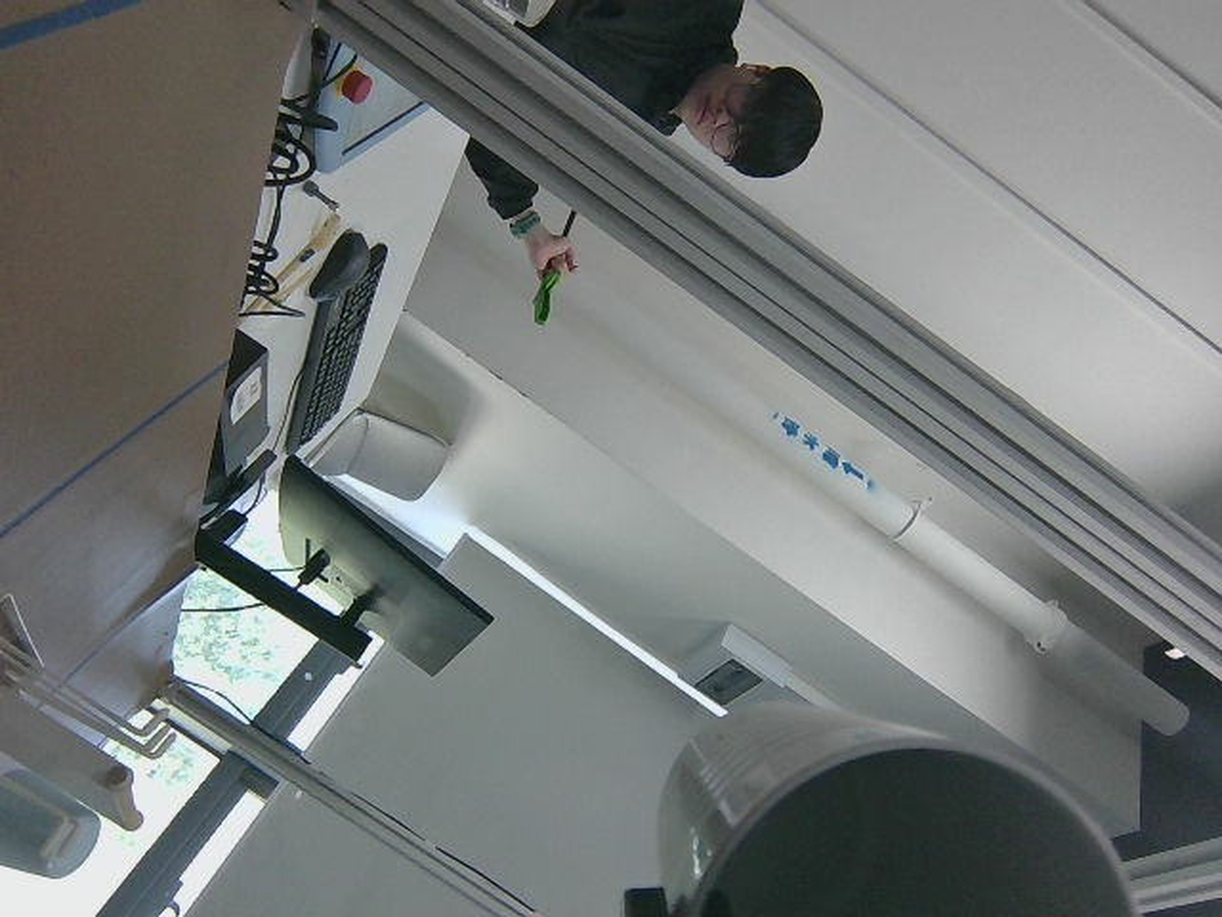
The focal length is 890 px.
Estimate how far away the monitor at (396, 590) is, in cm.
117.5
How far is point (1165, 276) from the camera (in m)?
2.316
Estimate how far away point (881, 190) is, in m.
2.433
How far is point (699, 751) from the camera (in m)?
0.230
